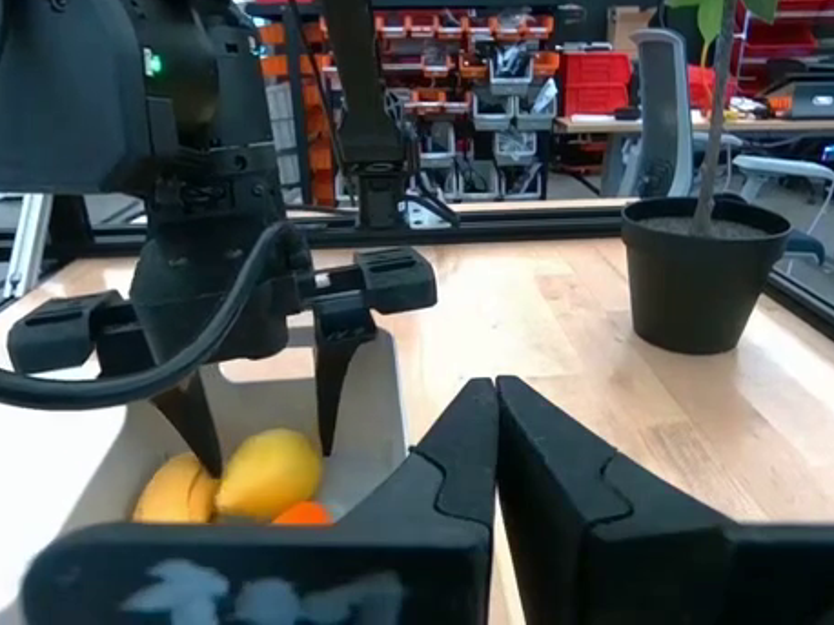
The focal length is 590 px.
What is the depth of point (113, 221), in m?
0.778
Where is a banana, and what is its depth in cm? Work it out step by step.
Pixel: (179, 494)
Opposite edges: (146, 487), (215, 487)
Size in pixels = 215 - 146 = 69 px
Actual size ≈ 3.2 cm
Depth = focal length * actual size / size in pixels = 590 * 3.2 / 69 = 27.4 cm
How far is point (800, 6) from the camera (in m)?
3.308
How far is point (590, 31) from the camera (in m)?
3.393
